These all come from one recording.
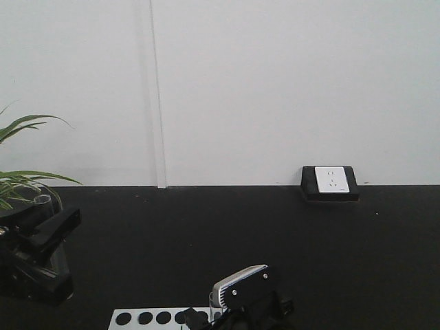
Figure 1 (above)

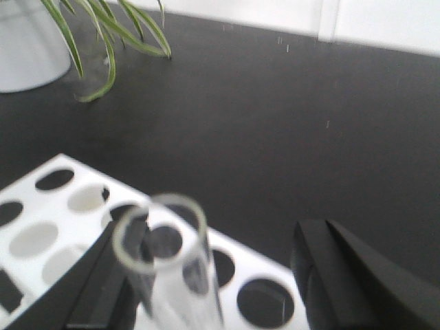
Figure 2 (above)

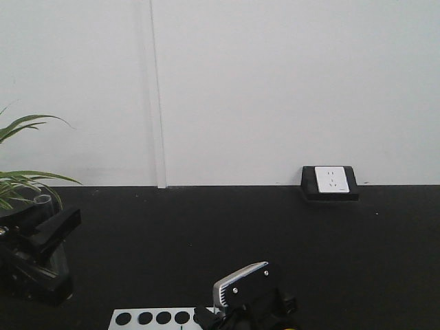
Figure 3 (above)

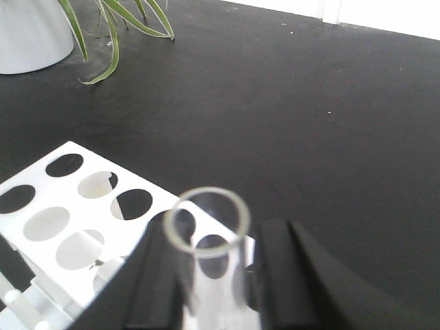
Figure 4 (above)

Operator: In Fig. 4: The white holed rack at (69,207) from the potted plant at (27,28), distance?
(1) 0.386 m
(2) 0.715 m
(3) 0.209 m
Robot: (1) 0.386 m
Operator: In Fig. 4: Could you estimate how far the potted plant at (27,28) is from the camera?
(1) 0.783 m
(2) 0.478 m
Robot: (2) 0.478 m
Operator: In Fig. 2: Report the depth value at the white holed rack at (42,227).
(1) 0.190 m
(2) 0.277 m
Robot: (1) 0.190 m
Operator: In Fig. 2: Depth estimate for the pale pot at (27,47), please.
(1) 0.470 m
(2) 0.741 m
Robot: (1) 0.470 m
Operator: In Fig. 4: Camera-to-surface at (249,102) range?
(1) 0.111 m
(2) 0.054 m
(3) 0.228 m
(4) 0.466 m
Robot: (4) 0.466 m
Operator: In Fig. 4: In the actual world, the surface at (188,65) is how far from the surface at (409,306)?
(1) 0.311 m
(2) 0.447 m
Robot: (2) 0.447 m
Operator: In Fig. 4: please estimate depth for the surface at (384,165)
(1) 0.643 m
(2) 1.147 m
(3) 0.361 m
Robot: (3) 0.361 m
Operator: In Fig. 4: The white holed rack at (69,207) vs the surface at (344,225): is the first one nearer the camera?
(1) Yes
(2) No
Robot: (1) Yes
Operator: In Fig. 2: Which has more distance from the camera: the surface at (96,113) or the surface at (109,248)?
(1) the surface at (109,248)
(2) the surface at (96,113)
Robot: (2) the surface at (96,113)
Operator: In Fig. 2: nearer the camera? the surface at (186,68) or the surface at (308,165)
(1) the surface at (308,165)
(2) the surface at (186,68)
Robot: (1) the surface at (308,165)
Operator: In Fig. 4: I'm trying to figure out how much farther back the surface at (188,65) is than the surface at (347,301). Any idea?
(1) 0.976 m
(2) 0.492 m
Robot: (2) 0.492 m
